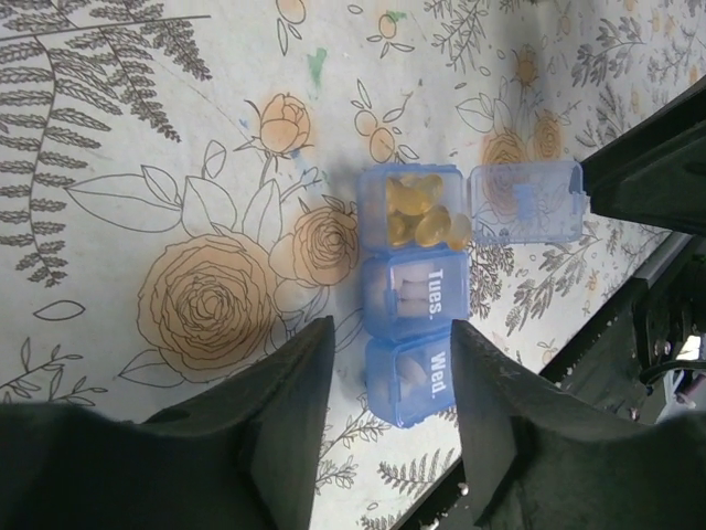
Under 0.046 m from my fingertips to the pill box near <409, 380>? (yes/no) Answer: Yes.
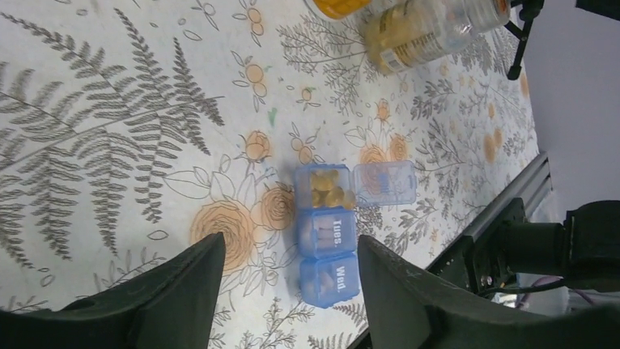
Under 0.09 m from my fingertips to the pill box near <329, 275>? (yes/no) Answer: Yes.
